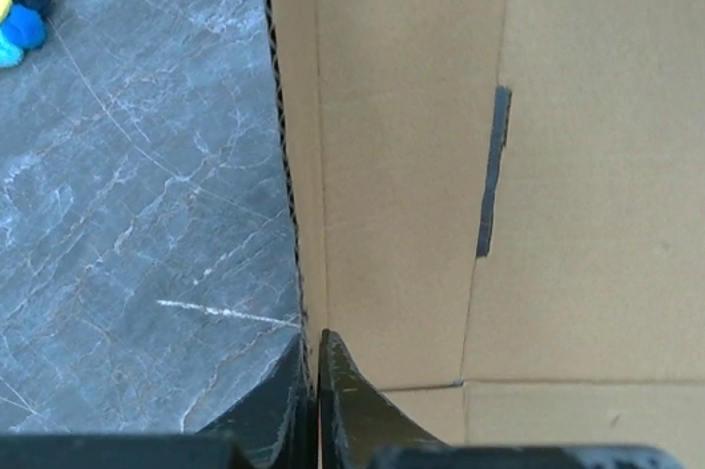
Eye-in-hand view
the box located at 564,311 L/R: Right.
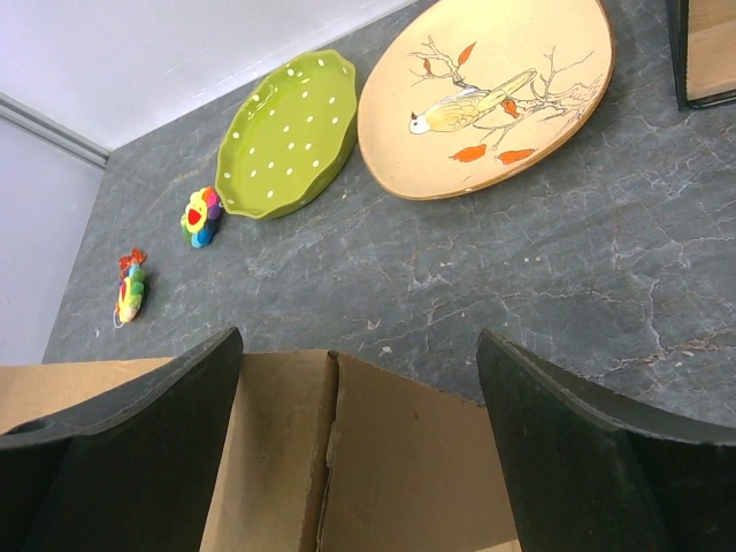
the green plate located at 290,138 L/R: Left.
